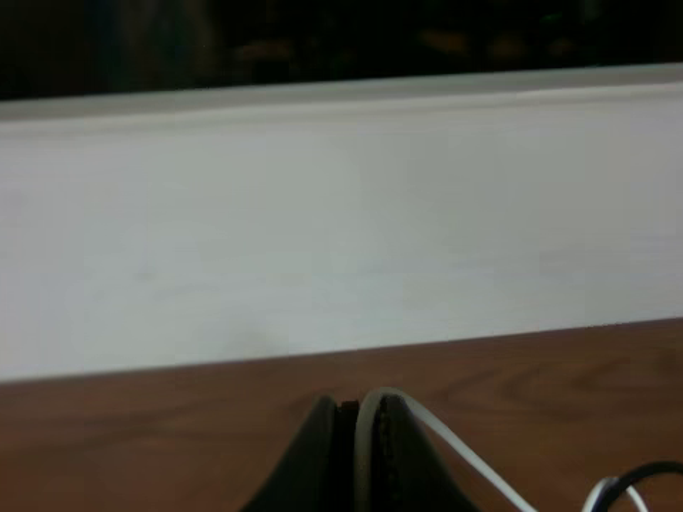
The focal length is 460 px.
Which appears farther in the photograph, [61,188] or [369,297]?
[369,297]

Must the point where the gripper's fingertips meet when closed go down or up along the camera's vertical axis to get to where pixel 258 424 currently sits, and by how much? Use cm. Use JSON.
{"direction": "down", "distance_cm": 18.3}

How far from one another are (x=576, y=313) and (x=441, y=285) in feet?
0.751

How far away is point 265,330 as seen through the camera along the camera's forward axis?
669 millimetres

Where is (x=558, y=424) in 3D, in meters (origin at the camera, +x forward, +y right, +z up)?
(0.570, 0.274, -0.213)

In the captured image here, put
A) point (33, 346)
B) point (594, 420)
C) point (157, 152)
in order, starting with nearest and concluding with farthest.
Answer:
point (157, 152), point (594, 420), point (33, 346)

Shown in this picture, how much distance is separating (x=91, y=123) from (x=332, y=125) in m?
0.253

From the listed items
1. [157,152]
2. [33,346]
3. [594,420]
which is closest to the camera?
[157,152]

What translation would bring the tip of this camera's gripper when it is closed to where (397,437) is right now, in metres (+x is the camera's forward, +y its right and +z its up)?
(-0.022, 0.006, 0.005)

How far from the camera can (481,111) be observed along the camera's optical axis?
0.513 metres

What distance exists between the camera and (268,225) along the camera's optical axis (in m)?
0.576

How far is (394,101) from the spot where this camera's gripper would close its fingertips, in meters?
0.456

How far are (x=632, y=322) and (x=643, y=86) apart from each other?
37.9cm

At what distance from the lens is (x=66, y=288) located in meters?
0.607

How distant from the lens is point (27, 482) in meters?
0.551

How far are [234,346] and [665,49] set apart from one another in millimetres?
736

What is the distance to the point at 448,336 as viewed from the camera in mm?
698

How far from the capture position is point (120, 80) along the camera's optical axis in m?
0.619

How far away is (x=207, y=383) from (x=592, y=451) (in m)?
0.508

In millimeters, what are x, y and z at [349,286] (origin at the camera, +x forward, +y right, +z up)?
(635, 11, -42)

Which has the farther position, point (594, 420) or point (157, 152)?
point (594, 420)

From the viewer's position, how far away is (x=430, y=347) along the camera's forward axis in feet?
2.271

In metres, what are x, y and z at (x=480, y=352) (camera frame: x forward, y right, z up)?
(0.678, 0.206, -0.143)

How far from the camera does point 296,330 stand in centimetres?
67.1

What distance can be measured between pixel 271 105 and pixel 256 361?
1.224 ft

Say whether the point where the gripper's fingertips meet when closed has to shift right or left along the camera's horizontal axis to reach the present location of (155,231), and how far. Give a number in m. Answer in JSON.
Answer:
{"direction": "left", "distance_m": 0.228}

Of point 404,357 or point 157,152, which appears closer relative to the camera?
point 157,152
